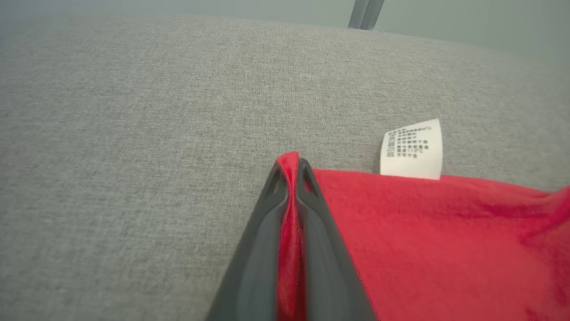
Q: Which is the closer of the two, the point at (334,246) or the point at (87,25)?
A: the point at (334,246)
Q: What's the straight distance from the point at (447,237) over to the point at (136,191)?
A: 138mm
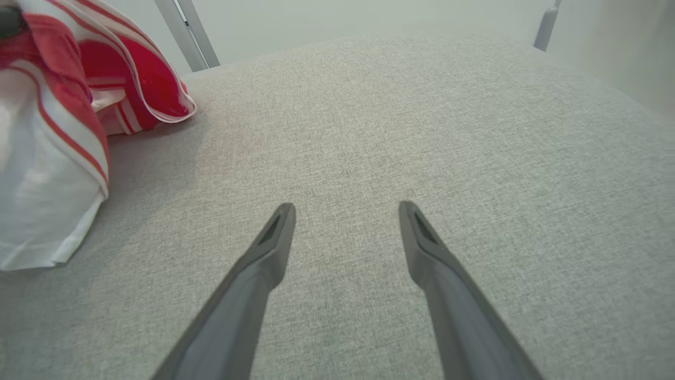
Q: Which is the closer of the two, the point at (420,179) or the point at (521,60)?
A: the point at (420,179)
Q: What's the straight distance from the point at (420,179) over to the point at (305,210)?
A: 80mm
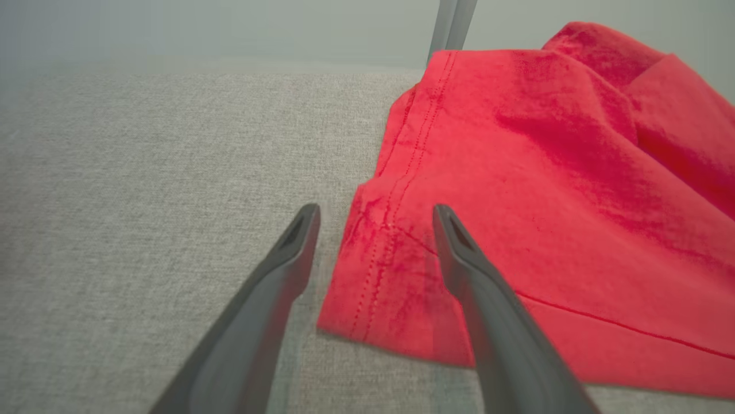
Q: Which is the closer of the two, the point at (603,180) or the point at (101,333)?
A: the point at (101,333)
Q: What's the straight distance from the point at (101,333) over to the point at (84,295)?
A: 19mm
